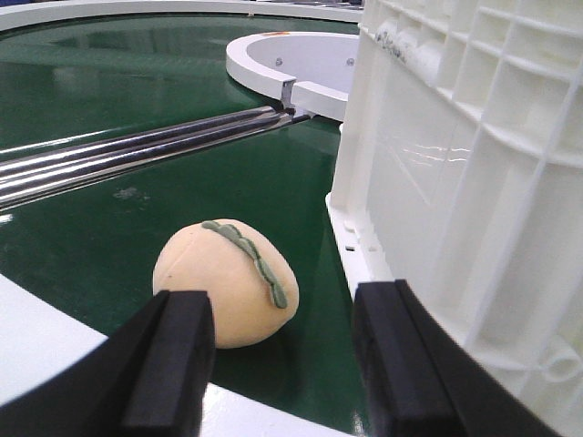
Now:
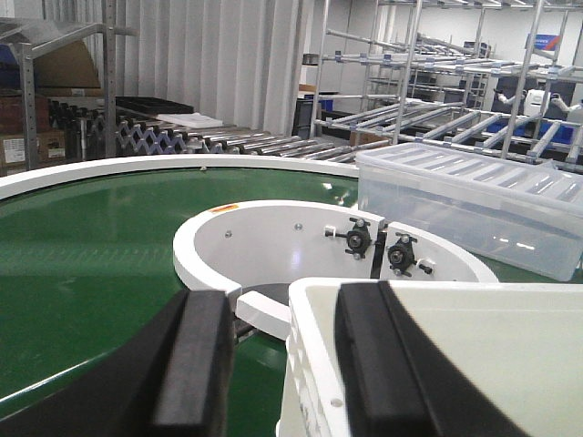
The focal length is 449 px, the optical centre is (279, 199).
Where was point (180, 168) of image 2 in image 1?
[227, 14]
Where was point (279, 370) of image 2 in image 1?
[334, 139]
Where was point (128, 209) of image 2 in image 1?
[179, 36]
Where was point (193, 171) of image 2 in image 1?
[240, 17]
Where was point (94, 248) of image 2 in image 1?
[149, 56]
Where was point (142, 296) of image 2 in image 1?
[199, 87]
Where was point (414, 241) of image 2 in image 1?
hidden
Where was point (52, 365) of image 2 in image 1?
[121, 118]
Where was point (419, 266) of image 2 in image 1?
hidden
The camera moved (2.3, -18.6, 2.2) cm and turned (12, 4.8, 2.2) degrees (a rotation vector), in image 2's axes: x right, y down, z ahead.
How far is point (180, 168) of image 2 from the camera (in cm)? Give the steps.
In image 1: (227, 14)
Lens distortion: small
Without the rotation = (227, 14) rotated by (-12, -4.8, -2.2) degrees = (188, 118)
Parallax in y = 118 - 168 = -50 px
Pixels from centre = 118 - 199 = -81 px
Depth = (focal length * move down - pixels from centre * move ahead) / parallax = (449 * (-18.6) - (-81) * 2.2) / (-50) = (-8351.4 - (-178.2)) / (-50) = -8173.2 / (-50) = 163.5 cm
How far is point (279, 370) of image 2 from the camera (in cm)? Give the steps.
In image 1: (334, 139)
Lens distortion: small
Without the rotation = (334, 139) rotated by (-12, -4.8, -2.2) degrees = (295, 232)
Parallax in y = 232 - 370 = -138 px
Pixels from centre = 232 - 199 = 33 px
Depth = (focal length * move down - pixels from centre * move ahead) / parallax = (449 * (-18.6) - 33 * 2.2) / (-138) = (-8351.4 - 72.6) / (-138) = -8424 / (-138) = 61.0 cm
